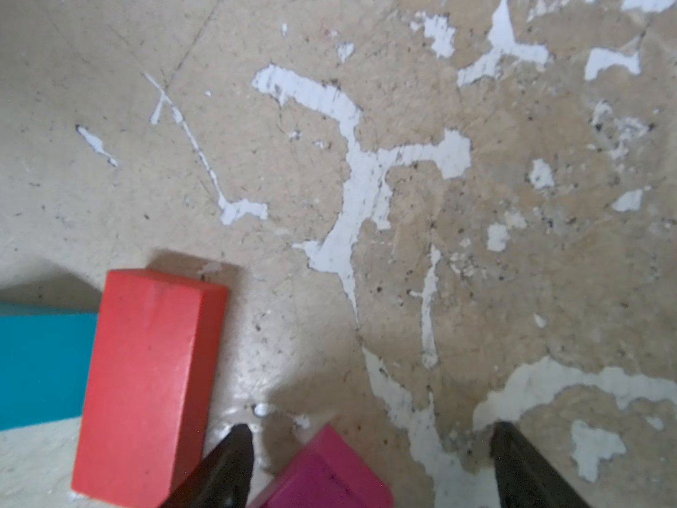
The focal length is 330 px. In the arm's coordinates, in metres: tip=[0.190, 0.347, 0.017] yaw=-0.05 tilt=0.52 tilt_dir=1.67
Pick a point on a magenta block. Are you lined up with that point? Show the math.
Magenta block: pixel (323, 497)
Spot straight below the gripper: (369, 432)
Error right in the picture ≈ -0.011 m
Error up in the picture ≈ -0.008 m
Picture right, in the arm's axes = (cos(yaw), sin(yaw)) = (cos(-0.05), sin(-0.05)) = (0.999, -0.050)
Picture up, in the arm's axes = (-sin(yaw), cos(yaw)) = (0.050, 0.999)
Move = error right * picture right + error up * picture up = -0.011 * (0.999, -0.050) + (-0.008) * (0.050, 0.999) = (-0.011, -0.007) m
Goal = tip + move = (0.190, 0.347) + (-0.011, -0.007) = (0.179, 0.340) m
Distance to move = sqrt((-0.011)^2 + (-0.007)^2) = 0.013 m
Lined up (within 0.02 m)? 0.013 < 0.02, so yes
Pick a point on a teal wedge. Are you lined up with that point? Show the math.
Teal wedge: pixel (5, 370)
Spot straight below the gripper: (369, 432)
Error right in the picture ≈ -0.098 m
Error up in the picture ≈ 0.022 m
Picture right, in the arm's axes = (cos(yaw), sin(yaw)) = (cos(-0.05), sin(-0.05)) = (0.999, -0.050)
Picture up, in the arm's axes = (-sin(yaw), cos(yaw)) = (0.050, 0.999)
Move = error right * picture right + error up * picture up = -0.098 * (0.999, -0.050) + 0.022 * (0.050, 0.999) = (-0.097, 0.027) m
Goal = tip + move = (0.190, 0.347) + (-0.097, 0.027) = (0.093, 0.374) m
Distance to move = sqrt((-0.097)^2 + 0.027^2) = 0.101 m
Lined up (within 0.02 m)? 0.101 >= 0.02, so no
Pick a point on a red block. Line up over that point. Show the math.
Red block: pixel (146, 385)
Spot straight below the gripper: (369, 432)
Error right in the picture ≈ -0.060 m
Error up in the picture ≈ 0.018 m
Picture right, in the arm's axes = (cos(yaw), sin(yaw)) = (cos(-0.05), sin(-0.05)) = (0.999, -0.050)
Picture up, in the arm's axes = (-sin(yaw), cos(yaw)) = (0.050, 0.999)
Move = error right * picture right + error up * picture up = -0.060 * (0.999, -0.050) + 0.018 * (0.050, 0.999) = (-0.059, 0.021) m
Goal = tip + move = (0.190, 0.347) + (-0.059, 0.021) = (0.131, 0.368) m
Distance to move = sqrt((-0.059)^2 + 0.021^2) = 0.063 m
Lined up to begin with (within 0.02 m)? 0.063 >= 0.02, so no
